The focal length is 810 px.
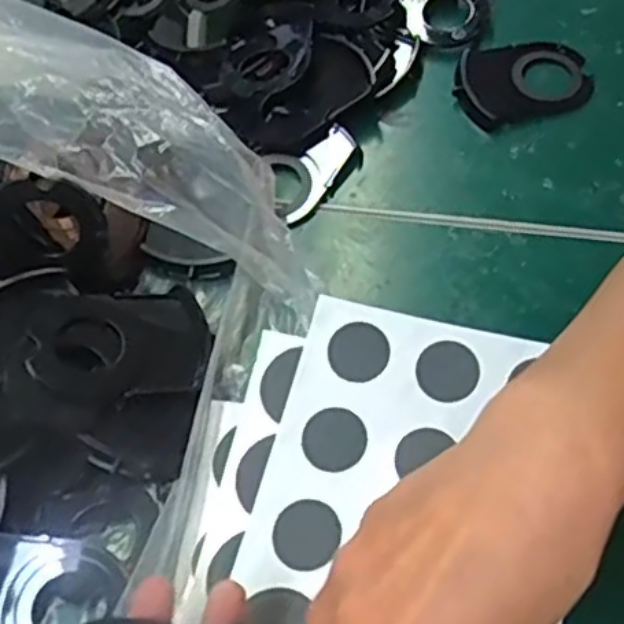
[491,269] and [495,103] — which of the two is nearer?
[491,269]

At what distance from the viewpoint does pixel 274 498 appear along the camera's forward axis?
0.365 meters

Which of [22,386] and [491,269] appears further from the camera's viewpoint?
[491,269]

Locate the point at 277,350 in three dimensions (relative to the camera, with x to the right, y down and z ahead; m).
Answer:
(-0.016, 0.018, 0.394)

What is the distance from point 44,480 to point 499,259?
0.239 m

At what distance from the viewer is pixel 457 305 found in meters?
0.404

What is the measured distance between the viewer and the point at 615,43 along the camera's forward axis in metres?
0.471

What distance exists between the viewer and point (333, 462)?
1.213 feet

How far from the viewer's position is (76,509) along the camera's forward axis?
0.370 m

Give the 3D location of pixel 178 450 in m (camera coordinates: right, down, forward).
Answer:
(-0.059, 0.062, 0.374)

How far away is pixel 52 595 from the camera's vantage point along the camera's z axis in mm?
359

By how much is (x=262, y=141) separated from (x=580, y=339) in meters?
0.249

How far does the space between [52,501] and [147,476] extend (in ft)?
0.136

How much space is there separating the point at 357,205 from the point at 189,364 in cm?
12.9

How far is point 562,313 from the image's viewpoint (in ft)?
1.284

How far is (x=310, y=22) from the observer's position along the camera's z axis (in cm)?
47.8

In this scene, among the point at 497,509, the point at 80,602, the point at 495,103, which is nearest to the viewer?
the point at 497,509

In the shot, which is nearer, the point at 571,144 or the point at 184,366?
the point at 184,366

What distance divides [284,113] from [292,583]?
25.2 cm

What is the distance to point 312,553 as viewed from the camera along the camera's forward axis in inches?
13.88

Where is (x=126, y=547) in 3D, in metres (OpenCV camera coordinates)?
(-0.080, 0.102, 0.367)

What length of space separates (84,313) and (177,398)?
0.060 metres

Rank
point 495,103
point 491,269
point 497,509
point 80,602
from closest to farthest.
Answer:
point 497,509 < point 80,602 < point 491,269 < point 495,103
